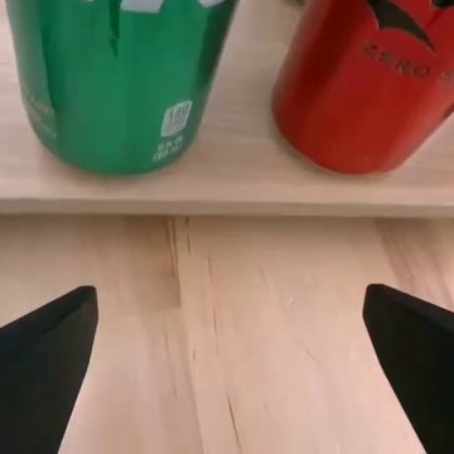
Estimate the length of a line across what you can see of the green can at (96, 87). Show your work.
Actual size ≈ 6.1 cm
Endpoints: (22, 87), (209, 87)
Size in the image = 209 − 22 = 187 px
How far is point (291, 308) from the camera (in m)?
0.192
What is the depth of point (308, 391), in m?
0.176
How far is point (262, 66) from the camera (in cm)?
19.7
